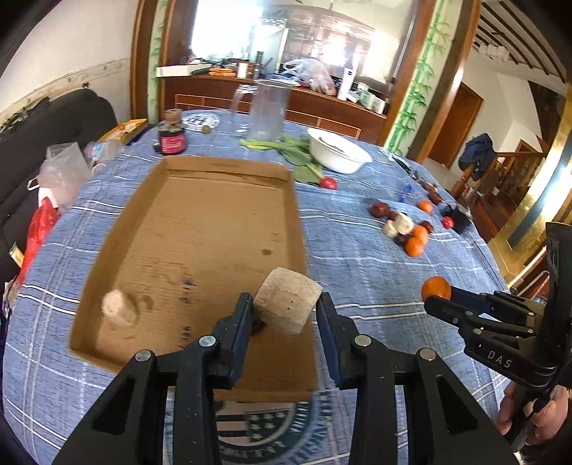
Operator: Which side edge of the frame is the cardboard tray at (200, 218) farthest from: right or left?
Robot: right
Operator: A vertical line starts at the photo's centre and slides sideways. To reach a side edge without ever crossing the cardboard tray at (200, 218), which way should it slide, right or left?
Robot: right
